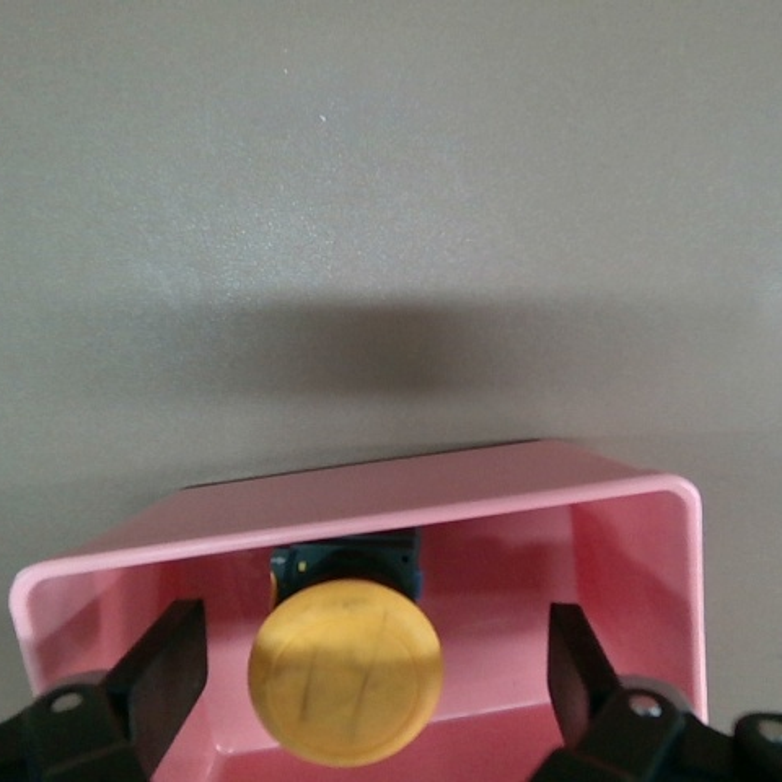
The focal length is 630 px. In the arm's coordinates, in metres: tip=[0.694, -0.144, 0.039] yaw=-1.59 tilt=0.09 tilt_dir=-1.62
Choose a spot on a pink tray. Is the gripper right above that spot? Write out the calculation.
Pink tray: pixel (390, 491)
Spot straight below the gripper: (382, 623)
Error right in the picture ≈ 0.002 m
Error up in the picture ≈ 0.036 m
Picture right, in the arm's axes = (cos(yaw), sin(yaw)) = (cos(-1.59), sin(-1.59)) = (-0.019, -1.000)
Picture up, in the arm's axes = (-sin(yaw), cos(yaw)) = (1.000, -0.019)
Move = error right * picture right + error up * picture up = 0.002 * (-0.019, -1.000) + 0.036 * (1.000, -0.019) = (0.036, -0.003) m
New position = tip + move = (0.694, -0.144) + (0.036, -0.003) = (0.730, -0.147) m
Length of the move = sqrt(0.036^2 + (-0.003)^2) = 0.036 m
Lined up (within 0.02 m)? 0.036 >= 0.02, so no
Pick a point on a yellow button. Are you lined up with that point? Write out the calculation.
Yellow button: pixel (342, 672)
Spot straight below the gripper: (382, 623)
Error right in the picture ≈ -0.009 m
Error up in the picture ≈ 0.011 m (measured in the arm's xy plane; from this camera angle, the point appears below the landing spot)
Picture right, in the arm's axes = (cos(yaw), sin(yaw)) = (cos(-1.59), sin(-1.59)) = (-0.019, -1.000)
Picture up, in the arm's axes = (-sin(yaw), cos(yaw)) = (1.000, -0.019)
Move = error right * picture right + error up * picture up = -0.009 * (-0.019, -1.000) + 0.011 * (1.000, -0.019) = (0.011, 0.009) m
New position = tip + move = (0.694, -0.144) + (0.011, 0.009) = (0.705, -0.135) m
Length of the move = sqrt(0.011^2 + 0.009^2) = 0.014 m
Lined up (within 0.02 m)? 0.014 < 0.02, so yes
